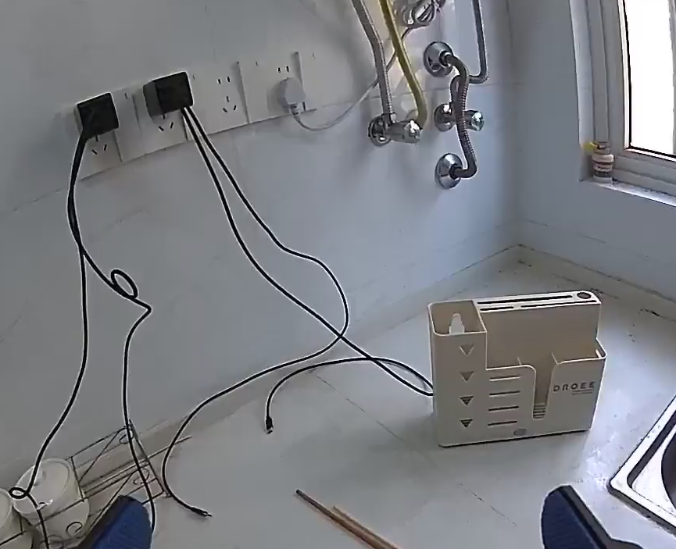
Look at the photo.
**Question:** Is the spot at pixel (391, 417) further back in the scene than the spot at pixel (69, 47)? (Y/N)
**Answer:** Y

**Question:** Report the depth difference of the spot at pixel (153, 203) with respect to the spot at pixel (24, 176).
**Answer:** 10.6 centimeters.

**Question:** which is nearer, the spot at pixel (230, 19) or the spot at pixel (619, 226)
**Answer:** That's the spot at pixel (230, 19).

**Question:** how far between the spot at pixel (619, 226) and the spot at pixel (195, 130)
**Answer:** The distance is about 75.1 centimeters.

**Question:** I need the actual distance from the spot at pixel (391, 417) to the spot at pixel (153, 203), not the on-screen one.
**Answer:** It's about 42.7 centimeters.

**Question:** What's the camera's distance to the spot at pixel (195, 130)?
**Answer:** 56.7 centimeters, roughly.

